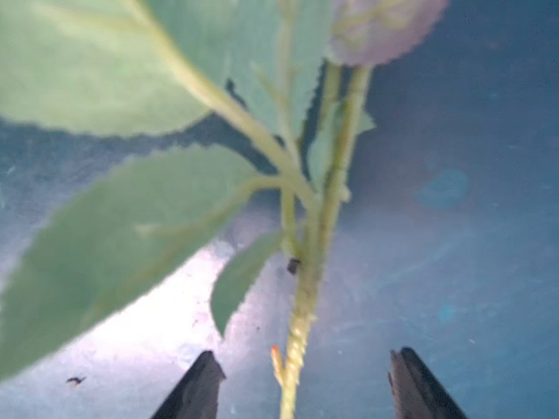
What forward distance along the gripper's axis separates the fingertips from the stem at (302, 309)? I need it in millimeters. about 34 millimeters
